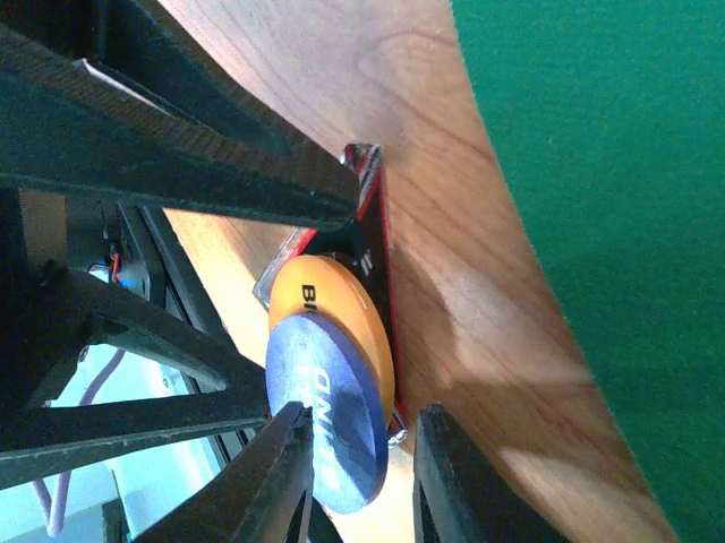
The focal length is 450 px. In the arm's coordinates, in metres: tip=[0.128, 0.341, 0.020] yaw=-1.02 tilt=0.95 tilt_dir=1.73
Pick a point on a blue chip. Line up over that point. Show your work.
Blue chip: pixel (315, 367)
Spot straight below the gripper: (368, 420)
Error right in the image ≈ -0.010 m
Error up in the image ≈ 0.010 m
Image right, in the arm's axes = (cos(yaw), sin(yaw)) = (cos(-1.02), sin(-1.02)) = (0.523, -0.852)
Image up, in the arm's axes = (-sin(yaw), cos(yaw)) = (0.852, 0.523)
Move = error right × image right + error up × image up = -0.010 × (0.523, -0.852) + 0.010 × (0.852, 0.523) = (0.003, 0.014) m
Target = tip + move = (0.128, 0.341) + (0.003, 0.014) = (0.131, 0.355) m
Length of the move = √(0.003² + 0.014²) = 0.014 m
Lined up before moving (within 0.02 m)? 0.014 < 0.02, so yes
